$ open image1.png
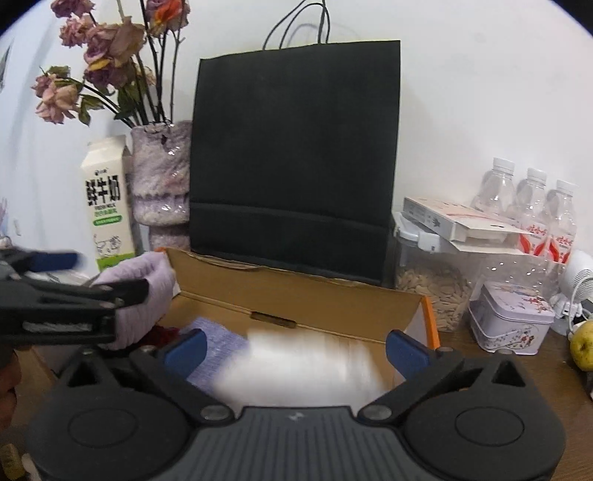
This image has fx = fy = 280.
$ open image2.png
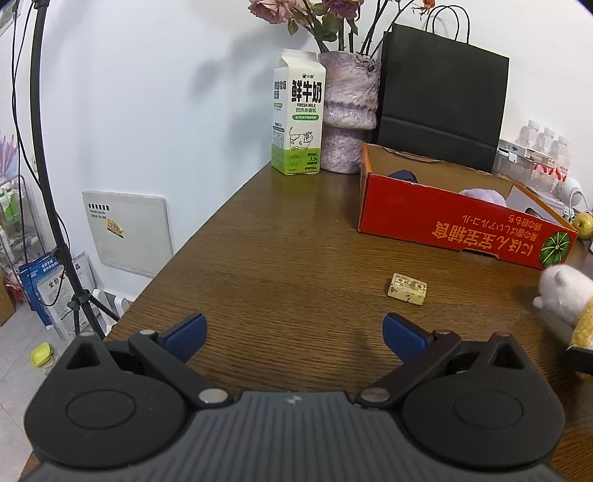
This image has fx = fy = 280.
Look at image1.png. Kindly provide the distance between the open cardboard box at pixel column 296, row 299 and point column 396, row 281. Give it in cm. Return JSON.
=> {"result_cm": 11.7}
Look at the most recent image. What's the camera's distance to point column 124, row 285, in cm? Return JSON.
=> {"result_cm": 101.4}
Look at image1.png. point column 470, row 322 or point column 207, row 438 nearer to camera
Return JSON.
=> {"result": "point column 207, row 438"}
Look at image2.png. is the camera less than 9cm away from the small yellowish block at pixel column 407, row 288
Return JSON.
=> {"result": false}
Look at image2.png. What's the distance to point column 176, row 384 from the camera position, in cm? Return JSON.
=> {"result_cm": 6.2}
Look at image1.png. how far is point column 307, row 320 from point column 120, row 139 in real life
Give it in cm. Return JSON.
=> {"result_cm": 38.2}
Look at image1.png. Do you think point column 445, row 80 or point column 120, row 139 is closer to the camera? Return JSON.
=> {"result": "point column 445, row 80"}
